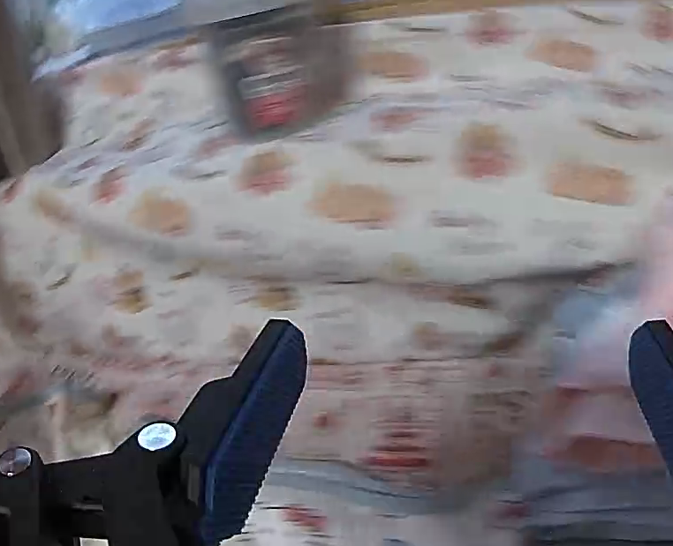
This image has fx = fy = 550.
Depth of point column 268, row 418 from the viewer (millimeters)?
95
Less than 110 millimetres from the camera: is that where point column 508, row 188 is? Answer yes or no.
No
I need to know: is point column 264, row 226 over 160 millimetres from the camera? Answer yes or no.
Yes
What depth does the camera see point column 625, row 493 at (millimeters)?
179
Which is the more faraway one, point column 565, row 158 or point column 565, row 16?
point column 565, row 16
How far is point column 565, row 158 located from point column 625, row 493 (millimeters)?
175
